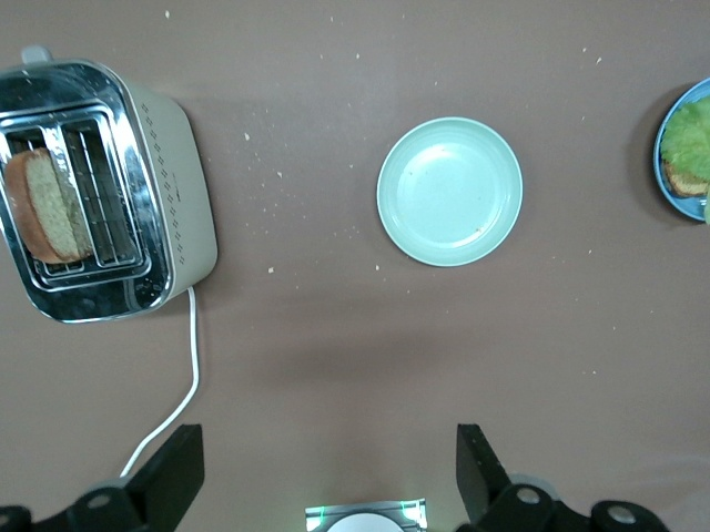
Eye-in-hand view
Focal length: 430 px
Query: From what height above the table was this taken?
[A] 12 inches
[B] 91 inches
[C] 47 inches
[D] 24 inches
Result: D
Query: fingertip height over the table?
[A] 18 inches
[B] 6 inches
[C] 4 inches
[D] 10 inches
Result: A
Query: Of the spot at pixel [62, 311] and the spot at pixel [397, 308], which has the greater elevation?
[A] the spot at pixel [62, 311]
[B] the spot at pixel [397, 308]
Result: A
